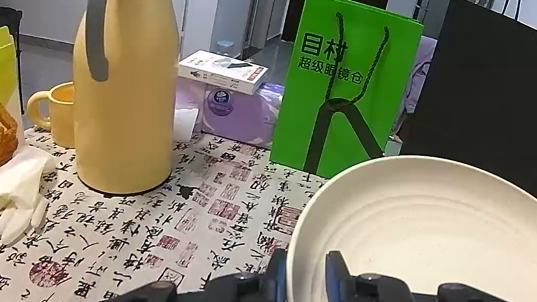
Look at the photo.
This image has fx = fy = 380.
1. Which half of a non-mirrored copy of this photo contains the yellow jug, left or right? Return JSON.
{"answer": "left"}
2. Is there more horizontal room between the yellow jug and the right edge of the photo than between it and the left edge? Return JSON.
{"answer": "yes"}
